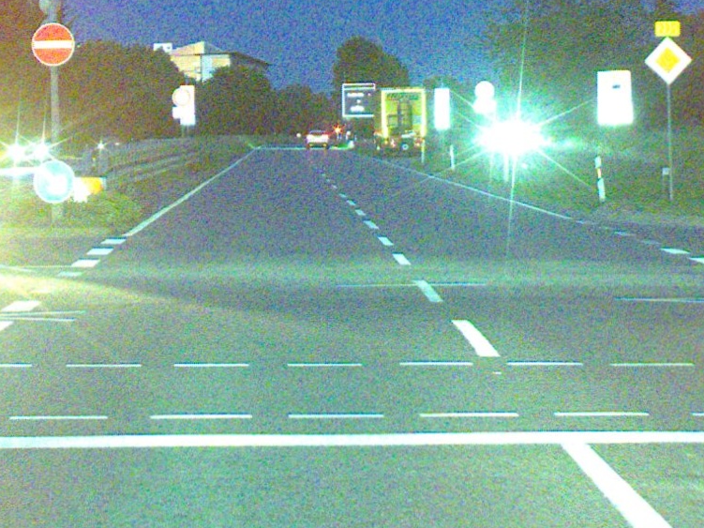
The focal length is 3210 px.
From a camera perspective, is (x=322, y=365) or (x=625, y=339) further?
(x=625, y=339)

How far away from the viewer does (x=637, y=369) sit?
66.1ft

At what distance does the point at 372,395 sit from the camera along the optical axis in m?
18.0

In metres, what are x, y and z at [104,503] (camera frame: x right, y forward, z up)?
(-0.98, 12.74, -0.94)

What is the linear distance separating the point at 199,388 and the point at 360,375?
143 cm

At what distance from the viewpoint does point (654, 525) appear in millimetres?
12112

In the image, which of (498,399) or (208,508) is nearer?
(208,508)

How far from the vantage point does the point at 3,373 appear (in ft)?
64.1

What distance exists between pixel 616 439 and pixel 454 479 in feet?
5.76

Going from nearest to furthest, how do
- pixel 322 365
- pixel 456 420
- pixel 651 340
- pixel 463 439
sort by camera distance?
pixel 463 439 → pixel 456 420 → pixel 322 365 → pixel 651 340

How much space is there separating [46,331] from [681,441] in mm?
9134

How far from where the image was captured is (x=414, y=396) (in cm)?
1794

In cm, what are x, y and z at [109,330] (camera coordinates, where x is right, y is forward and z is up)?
(-179, 2366, -49)

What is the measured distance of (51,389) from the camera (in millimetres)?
18217

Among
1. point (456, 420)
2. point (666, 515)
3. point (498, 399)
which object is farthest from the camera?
point (498, 399)

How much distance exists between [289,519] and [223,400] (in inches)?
206

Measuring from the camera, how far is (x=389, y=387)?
60.2 ft

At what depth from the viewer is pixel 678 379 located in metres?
19.3

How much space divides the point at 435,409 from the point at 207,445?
2.26 meters

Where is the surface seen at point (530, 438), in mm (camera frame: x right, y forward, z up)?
(855, 15451, -831)

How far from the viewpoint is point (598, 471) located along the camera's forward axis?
14.0m

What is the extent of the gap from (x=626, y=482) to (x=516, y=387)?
4.79 metres

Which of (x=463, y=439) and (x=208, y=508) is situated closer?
(x=208, y=508)
